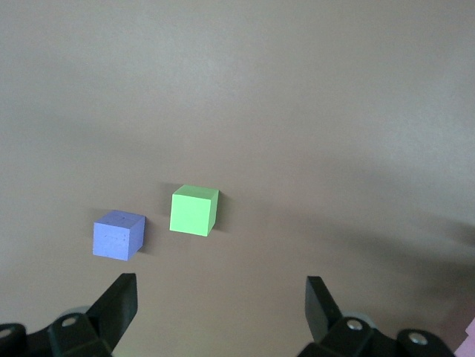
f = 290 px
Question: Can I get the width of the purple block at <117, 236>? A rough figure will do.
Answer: 86mm.

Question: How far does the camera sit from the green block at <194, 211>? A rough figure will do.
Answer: 437mm.

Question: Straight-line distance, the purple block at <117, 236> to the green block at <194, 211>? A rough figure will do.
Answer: 139mm.

